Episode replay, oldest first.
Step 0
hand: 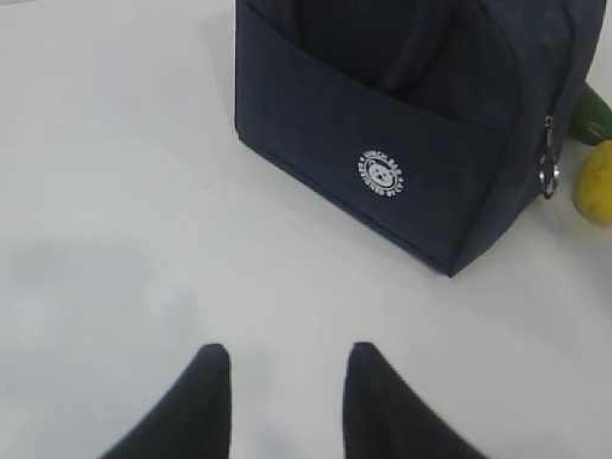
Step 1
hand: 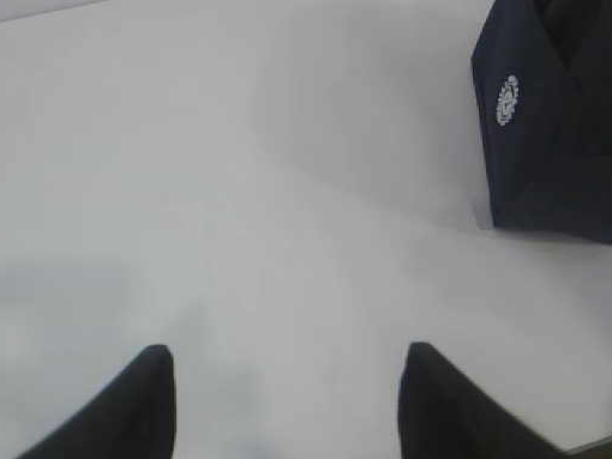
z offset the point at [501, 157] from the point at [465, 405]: 353 mm
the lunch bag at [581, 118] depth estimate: 355 mm
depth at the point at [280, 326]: 418 mm
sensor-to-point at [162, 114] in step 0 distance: 503 mm
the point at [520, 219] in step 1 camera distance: 437 mm
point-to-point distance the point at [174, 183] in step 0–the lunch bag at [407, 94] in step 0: 205 mm
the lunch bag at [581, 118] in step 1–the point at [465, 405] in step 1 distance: 309 mm
